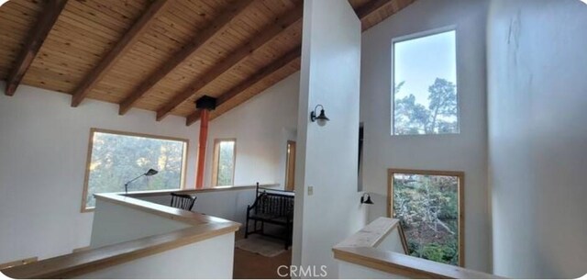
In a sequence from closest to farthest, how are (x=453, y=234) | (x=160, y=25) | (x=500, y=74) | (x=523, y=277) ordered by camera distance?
1. (x=523, y=277)
2. (x=500, y=74)
3. (x=160, y=25)
4. (x=453, y=234)

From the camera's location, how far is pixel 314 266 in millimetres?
2902

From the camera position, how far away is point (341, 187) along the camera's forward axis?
3734mm

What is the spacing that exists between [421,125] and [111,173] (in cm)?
596

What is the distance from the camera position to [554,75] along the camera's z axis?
64.8 inches

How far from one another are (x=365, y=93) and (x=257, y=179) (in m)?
3.03

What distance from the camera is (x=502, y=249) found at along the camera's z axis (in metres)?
3.07

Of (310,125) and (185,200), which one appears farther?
(185,200)

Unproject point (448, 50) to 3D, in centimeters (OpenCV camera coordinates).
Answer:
(277, -160, 484)

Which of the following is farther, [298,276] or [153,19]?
[153,19]

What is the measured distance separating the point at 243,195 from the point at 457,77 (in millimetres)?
4216

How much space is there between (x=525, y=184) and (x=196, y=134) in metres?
6.46

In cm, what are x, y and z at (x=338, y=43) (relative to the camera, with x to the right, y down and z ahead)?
(61, -129, 365)

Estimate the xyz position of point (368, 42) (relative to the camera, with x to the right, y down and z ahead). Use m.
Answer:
(1.53, -1.99, 5.57)

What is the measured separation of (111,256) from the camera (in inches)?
49.2

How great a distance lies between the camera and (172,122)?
6438 mm

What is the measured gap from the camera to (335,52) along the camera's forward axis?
352 cm

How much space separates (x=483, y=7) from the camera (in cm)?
454

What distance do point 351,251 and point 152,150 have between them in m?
5.74

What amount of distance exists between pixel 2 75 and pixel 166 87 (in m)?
2.24

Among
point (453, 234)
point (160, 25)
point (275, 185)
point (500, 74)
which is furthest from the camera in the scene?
point (275, 185)

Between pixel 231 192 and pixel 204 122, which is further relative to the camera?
pixel 204 122

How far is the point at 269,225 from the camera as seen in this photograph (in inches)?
185
